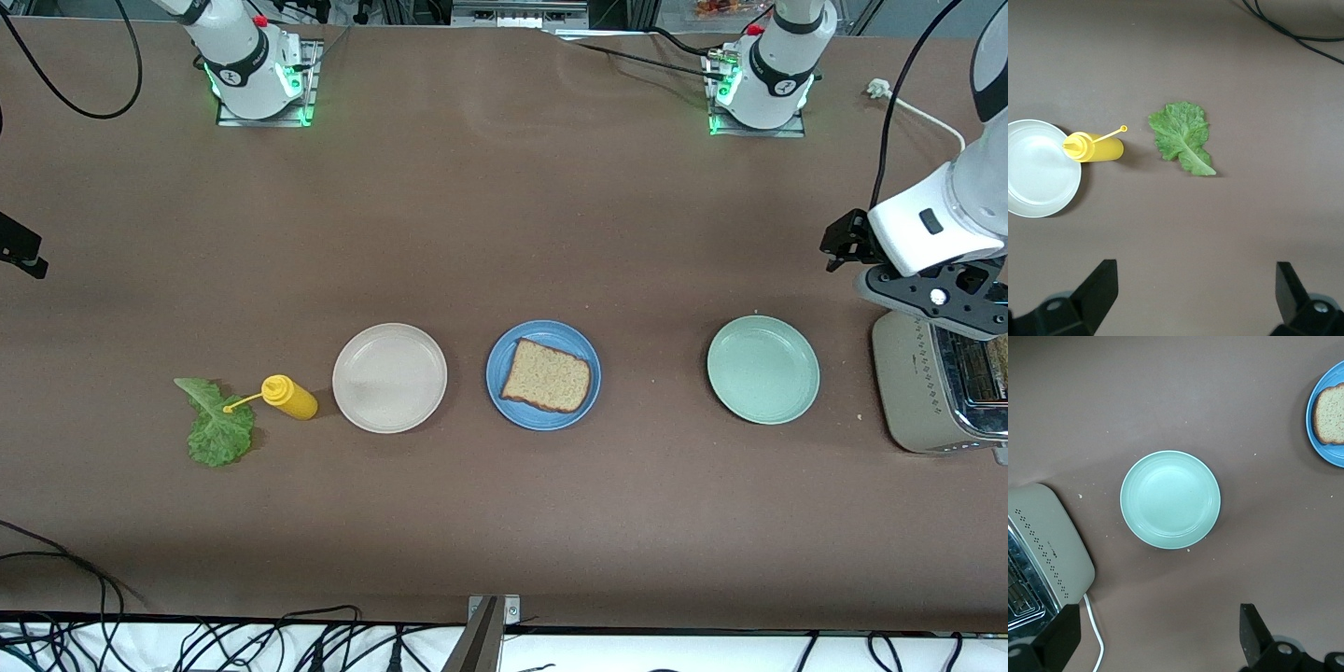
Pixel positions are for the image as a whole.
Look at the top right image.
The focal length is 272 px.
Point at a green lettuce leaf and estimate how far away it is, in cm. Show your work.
Location: (1182, 137)
Endpoints: (1174, 102), (1186, 170)
Size in pixels = sqrt((1186 - 1174)**2 + (170 - 102)**2) = 69 px
Actual size ~ 14.0 cm
Depth = focal length * actual size / size in pixels = 272 * 14.0 / 69 = 55.2 cm
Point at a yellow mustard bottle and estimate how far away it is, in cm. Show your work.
Location: (1096, 147)
Endpoints: (1094, 133), (1098, 161)
Size in pixels = sqrt((1098 - 1094)**2 + (161 - 133)**2) = 28 px
Actual size ~ 4.7 cm
Depth = focal length * actual size / size in pixels = 272 * 4.7 / 28 = 45.7 cm
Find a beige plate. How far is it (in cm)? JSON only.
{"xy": [1034, 168], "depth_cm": 55.6}
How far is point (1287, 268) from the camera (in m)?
0.14
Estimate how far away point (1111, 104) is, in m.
0.55
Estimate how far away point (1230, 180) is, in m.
0.56
